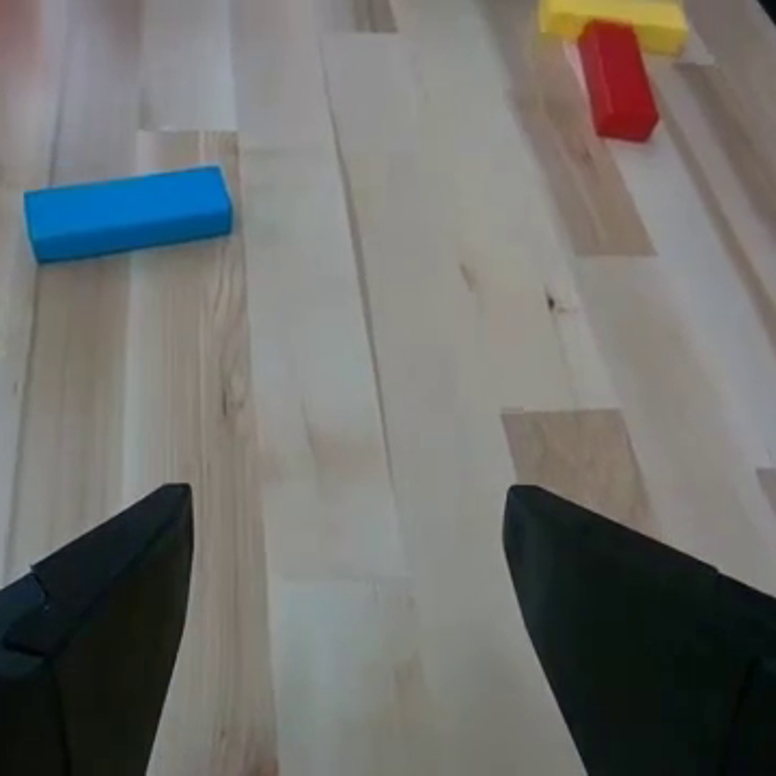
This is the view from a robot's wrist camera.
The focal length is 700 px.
If the jaws kept going straight ahead, would they pass within 3.7 cm of the blue block seen at [93, 218]?
Answer: nope
how should the end effector move to reach the yellow block seen at [662, 39], relative to itself
Answer: right 18.8 cm, then up 10.8 cm, then forward 31.6 cm
What's the approach-axis offset to the blue block seen at [93, 218] from the fingertips?
Answer: 16.8 cm
